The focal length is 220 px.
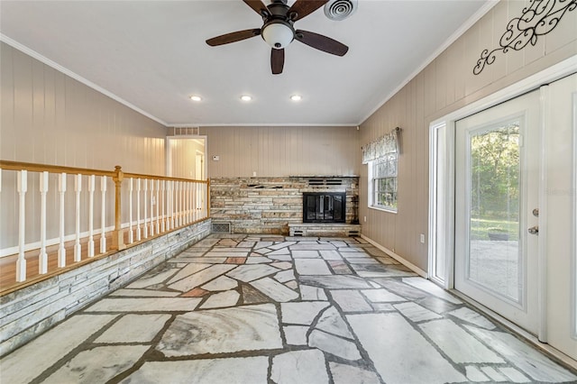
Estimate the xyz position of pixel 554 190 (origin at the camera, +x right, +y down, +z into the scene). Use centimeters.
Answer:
(179, -1, 150)

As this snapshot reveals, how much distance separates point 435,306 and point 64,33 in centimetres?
452

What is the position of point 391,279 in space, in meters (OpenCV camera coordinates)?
(1.24, 1.06, 2.68)

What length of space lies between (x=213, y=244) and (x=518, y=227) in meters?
4.23

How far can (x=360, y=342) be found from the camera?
1578 millimetres

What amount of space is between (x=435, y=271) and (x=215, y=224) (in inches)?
176

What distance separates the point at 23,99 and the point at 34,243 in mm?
1660

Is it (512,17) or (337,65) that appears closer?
(512,17)

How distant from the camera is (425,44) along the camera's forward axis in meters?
2.38

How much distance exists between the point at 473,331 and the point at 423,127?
2.18 meters

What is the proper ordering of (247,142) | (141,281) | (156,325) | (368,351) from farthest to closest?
(247,142) → (141,281) → (156,325) → (368,351)

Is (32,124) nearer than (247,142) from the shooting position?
Yes

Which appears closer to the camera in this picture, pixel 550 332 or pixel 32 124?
pixel 550 332

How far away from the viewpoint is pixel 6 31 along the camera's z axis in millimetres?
2223

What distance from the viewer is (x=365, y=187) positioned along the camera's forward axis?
16.1ft

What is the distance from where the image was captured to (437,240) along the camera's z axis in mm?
2605

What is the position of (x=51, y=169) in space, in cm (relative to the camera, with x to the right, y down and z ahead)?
(-197, -18, 186)

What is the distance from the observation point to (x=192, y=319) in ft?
6.08

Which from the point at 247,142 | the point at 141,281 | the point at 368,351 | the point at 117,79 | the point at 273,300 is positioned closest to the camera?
the point at 368,351

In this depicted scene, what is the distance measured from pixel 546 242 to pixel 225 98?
4.21 metres

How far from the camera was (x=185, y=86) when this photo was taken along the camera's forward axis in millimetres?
3420

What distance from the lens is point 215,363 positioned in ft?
4.55

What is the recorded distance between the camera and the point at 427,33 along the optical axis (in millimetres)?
2219
